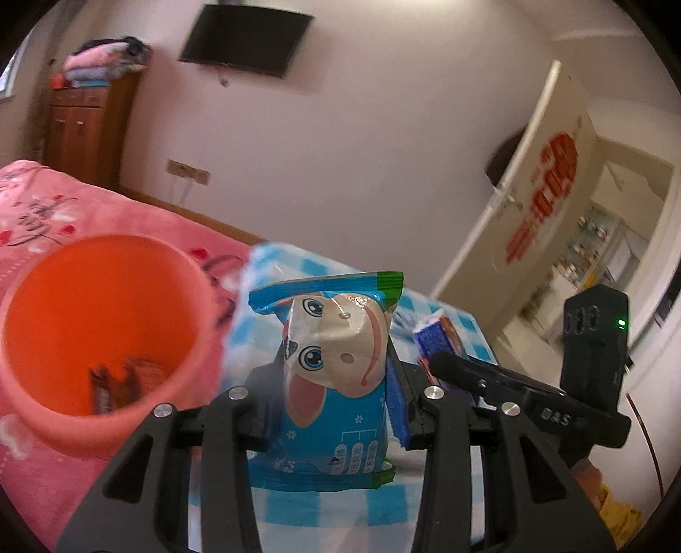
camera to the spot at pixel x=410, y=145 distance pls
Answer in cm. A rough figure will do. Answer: About 131 centimeters.
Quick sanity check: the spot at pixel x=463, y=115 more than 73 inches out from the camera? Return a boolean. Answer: False
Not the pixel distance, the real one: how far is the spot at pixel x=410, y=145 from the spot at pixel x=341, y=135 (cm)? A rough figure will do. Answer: About 40 centimeters.
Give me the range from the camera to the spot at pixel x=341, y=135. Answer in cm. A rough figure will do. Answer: About 130 centimeters.
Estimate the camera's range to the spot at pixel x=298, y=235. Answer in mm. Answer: About 1639 millimeters.
